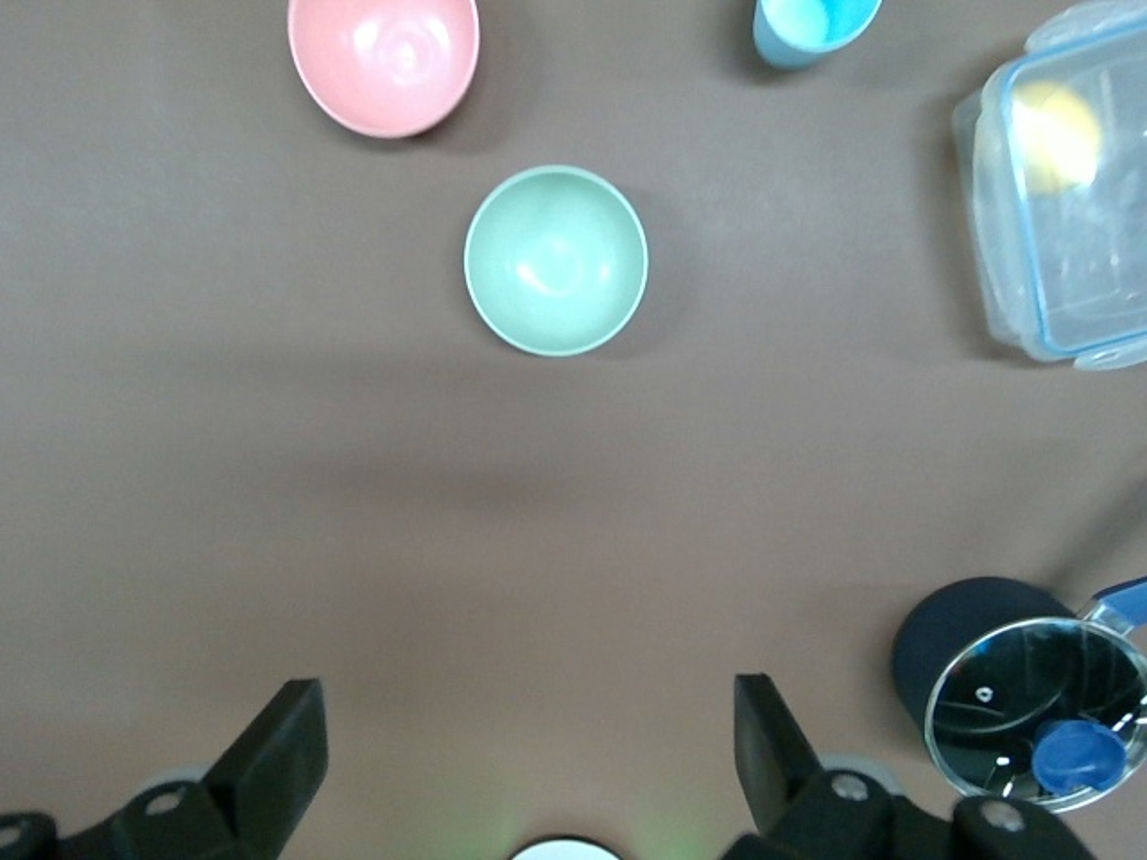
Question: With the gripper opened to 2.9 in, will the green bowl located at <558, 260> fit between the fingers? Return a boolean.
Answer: false

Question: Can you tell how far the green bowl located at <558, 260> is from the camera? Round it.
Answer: 22 in

